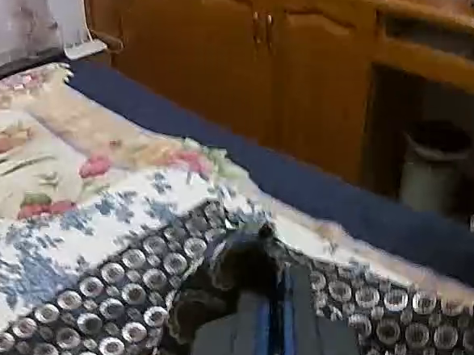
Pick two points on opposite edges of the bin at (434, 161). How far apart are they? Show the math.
Actual size ~ 19.2 cm
Edge pixels: (405, 159), (461, 172)
Size in pixels = sqrt((461 - 405)**2 + (172 - 159)**2) = 57 px
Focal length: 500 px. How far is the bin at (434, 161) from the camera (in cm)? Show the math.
Distance = focal length * actual size / size in pixels = 500 * 19.2 / 57 = 168.4 cm
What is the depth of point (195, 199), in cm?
48.0
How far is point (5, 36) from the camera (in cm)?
187.0
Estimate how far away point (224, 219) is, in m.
0.44
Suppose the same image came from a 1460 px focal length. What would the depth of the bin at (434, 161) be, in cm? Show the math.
Distance = focal length * actual size / size in pixels = 1460 * 19.2 / 57 = 491.8 cm
